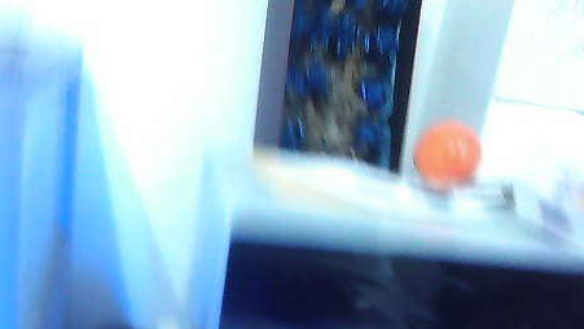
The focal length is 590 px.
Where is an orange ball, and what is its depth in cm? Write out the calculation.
Pixel: (447, 152)
Edges: (418, 143), (477, 166)
Span in the image = sqrt((477 - 418)**2 + (166 - 143)**2) = 63 px
Actual span ~ 7.1 cm
Depth = focal length * actual span / span in the image = 590 * 7.1 / 63 = 66.5 cm
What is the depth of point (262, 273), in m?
0.456
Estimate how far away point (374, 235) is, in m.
0.462
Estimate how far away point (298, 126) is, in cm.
90.0
